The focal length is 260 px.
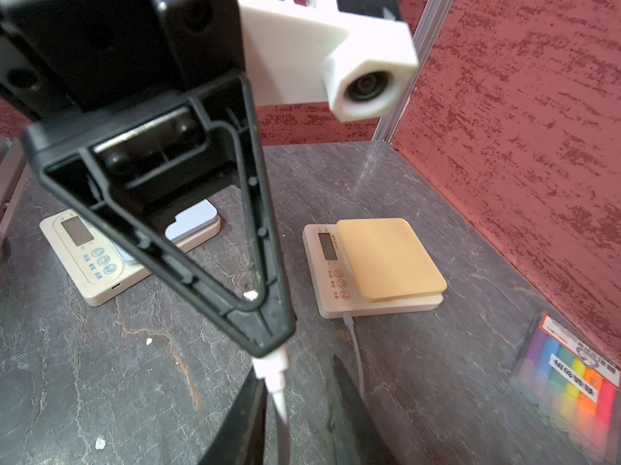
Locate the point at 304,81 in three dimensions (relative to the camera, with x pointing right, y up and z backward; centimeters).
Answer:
(-0.3, 5.7, -10.5)

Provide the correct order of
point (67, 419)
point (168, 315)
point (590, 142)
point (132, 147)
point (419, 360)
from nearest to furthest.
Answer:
point (132, 147)
point (67, 419)
point (168, 315)
point (419, 360)
point (590, 142)

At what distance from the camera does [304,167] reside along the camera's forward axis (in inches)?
20.86

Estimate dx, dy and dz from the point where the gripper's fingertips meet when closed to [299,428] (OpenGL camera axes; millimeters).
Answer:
(-5, -122, -152)

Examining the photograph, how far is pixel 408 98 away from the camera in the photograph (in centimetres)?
65.0

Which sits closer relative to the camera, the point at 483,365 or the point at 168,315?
the point at 168,315

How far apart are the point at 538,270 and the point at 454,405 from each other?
0.312m

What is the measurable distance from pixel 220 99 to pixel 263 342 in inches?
2.73

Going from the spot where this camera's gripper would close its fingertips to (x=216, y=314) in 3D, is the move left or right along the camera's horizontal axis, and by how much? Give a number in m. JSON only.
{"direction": "left", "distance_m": 0.021}

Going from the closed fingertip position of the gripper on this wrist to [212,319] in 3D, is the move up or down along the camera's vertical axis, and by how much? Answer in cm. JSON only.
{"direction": "up", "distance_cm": 2.5}

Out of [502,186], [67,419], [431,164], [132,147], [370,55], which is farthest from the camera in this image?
[431,164]

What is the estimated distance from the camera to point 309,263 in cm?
37.3

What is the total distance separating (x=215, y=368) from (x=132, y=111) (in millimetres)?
256

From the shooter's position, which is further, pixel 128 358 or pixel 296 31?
pixel 128 358

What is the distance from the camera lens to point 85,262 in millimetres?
276

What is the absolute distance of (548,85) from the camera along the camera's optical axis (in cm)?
42.1

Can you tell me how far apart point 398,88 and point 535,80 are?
47.9 cm

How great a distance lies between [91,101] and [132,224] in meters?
0.032

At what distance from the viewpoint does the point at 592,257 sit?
411 mm

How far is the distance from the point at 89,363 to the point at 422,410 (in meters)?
0.337

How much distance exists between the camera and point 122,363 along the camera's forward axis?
244 mm

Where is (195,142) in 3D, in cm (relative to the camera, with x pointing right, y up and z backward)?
(-3.7, 2.7, -7.9)

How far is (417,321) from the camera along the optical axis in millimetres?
358

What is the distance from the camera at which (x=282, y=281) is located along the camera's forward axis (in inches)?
3.10

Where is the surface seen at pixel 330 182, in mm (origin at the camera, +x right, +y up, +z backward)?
(37, 92, -516)

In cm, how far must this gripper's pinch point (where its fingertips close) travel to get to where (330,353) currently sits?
22.2

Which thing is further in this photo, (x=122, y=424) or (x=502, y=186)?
(x=502, y=186)
